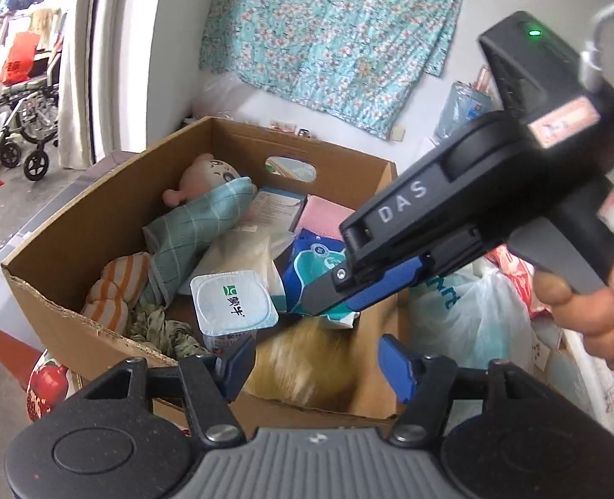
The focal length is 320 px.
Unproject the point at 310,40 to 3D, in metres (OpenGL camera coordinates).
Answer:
(0.011, 1.139, -1.462)

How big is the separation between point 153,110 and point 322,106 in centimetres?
90.6

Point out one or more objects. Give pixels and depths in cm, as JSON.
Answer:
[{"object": "box", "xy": [101, 214], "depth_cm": 21.6}]

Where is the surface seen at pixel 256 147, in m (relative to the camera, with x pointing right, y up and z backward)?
(-0.075, 0.152, -0.456)

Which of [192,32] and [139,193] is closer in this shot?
[139,193]

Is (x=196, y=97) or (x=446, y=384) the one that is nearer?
(x=446, y=384)

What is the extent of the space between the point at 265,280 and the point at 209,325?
0.06m

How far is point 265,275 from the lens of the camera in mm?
242

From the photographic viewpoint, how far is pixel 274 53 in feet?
5.03

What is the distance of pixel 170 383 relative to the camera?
3.27 inches

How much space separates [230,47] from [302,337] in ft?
6.01

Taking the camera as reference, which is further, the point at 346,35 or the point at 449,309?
the point at 346,35

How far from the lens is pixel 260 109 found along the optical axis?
69.69 inches

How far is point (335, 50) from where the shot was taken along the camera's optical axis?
1.46 meters

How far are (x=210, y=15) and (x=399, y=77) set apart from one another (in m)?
1.10

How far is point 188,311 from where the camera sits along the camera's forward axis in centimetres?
24.4

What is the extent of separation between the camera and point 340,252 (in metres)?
0.29

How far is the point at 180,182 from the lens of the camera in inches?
13.87
